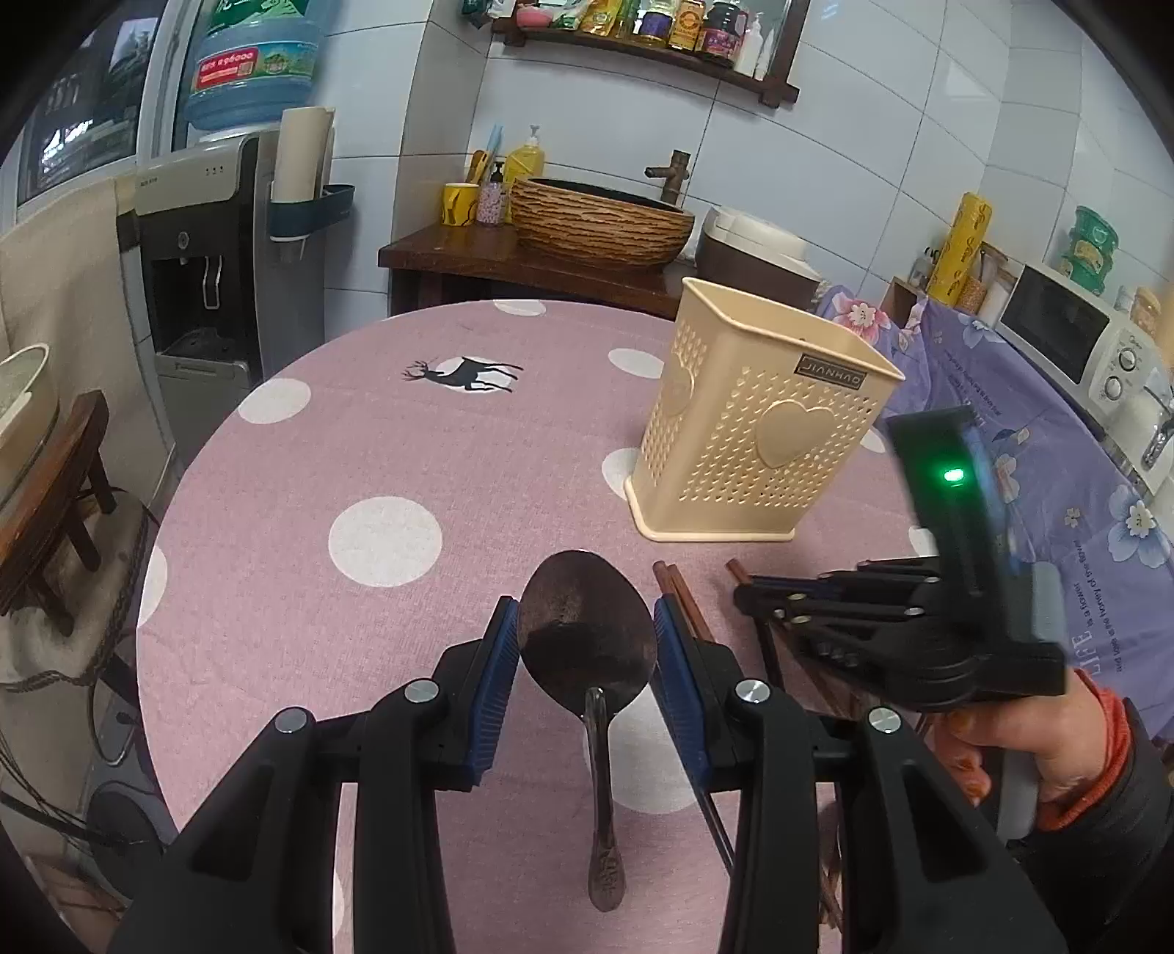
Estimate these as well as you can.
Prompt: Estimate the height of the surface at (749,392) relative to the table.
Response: 11.9 cm.

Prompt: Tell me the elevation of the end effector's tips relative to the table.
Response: 9.7 cm.

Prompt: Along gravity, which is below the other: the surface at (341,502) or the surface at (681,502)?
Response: The surface at (341,502).

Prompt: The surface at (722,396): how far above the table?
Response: 11.4 cm.

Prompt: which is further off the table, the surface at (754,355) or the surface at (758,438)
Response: The surface at (754,355).

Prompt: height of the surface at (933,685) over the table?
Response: 11.2 cm.

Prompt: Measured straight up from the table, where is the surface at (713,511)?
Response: 2.7 cm.

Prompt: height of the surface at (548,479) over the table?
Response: 0.0 cm.

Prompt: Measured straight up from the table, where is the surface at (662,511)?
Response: 2.4 cm.

